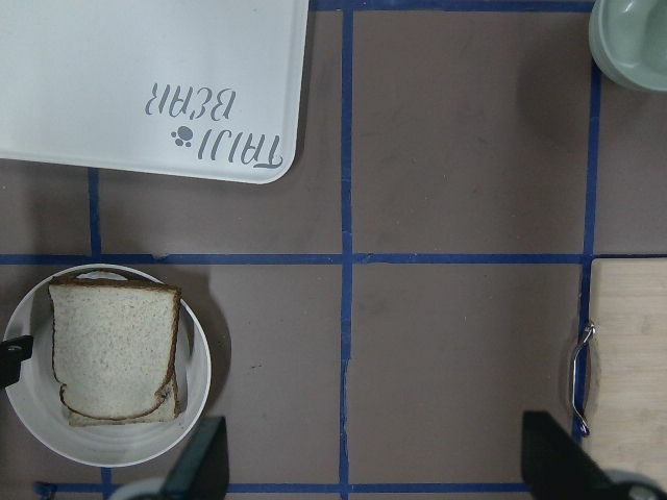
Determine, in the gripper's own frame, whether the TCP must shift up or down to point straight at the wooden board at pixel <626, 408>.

Down

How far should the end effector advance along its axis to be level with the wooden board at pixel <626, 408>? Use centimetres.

30.8 centimetres

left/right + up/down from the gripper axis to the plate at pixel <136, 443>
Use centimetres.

Left by 21.5 centimetres and down by 16.7 centimetres

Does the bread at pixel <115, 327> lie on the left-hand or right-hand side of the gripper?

Left

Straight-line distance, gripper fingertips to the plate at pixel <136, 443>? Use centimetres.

41.6 centimetres

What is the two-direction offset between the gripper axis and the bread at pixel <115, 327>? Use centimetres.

Left by 21.5 centimetres and down by 3.9 centimetres

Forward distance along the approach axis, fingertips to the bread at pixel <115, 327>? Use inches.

11.0 inches

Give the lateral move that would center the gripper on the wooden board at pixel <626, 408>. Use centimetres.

Right by 27.7 centimetres

